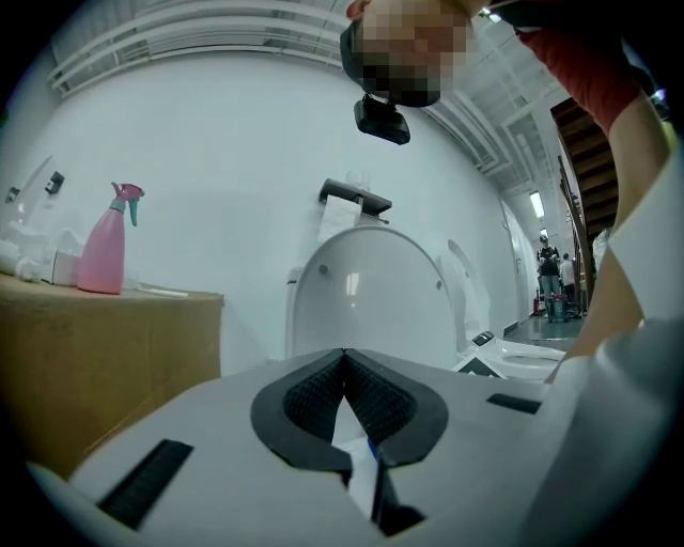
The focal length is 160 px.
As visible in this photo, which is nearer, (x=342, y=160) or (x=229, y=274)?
(x=229, y=274)

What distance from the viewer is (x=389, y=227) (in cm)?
75.7

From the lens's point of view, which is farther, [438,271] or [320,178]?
[320,178]

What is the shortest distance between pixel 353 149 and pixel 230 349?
108.5 centimetres

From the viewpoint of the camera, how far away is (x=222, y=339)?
0.413m

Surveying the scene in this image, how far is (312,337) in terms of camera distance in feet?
0.724

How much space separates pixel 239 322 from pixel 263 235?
298 mm

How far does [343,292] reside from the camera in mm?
264

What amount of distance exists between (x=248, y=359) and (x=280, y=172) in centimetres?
70.8

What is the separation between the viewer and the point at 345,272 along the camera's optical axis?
0.901 ft

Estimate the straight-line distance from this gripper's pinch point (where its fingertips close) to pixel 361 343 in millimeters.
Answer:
160

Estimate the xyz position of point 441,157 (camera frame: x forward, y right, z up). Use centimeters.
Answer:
(126.8, 102.1, 115.5)

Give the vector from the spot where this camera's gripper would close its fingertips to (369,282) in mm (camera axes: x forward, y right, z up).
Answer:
(181, 44, 33)

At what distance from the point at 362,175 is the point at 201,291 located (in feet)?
2.363

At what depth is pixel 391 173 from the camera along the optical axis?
0.857 meters

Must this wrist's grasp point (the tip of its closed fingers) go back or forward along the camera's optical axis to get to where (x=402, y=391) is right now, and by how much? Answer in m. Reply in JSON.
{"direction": "back", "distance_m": 0.051}

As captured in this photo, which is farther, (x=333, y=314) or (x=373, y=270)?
(x=373, y=270)

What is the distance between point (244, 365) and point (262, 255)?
36.5cm

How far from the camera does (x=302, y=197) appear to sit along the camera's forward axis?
60.6 cm

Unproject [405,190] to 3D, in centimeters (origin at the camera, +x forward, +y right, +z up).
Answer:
(87.2, 38.9, 48.8)

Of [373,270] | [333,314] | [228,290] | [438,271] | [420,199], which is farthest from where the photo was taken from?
[420,199]

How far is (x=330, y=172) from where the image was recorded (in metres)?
0.681

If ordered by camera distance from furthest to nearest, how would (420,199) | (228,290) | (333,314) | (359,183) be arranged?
(420,199) > (359,183) > (228,290) > (333,314)

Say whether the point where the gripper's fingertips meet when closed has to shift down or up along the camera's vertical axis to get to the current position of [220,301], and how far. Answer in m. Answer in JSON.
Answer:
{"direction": "down", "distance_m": 0.036}

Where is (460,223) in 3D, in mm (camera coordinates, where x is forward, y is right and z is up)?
(1093, 955, 384)

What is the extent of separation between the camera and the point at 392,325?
286mm

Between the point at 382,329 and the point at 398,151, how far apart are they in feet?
4.011
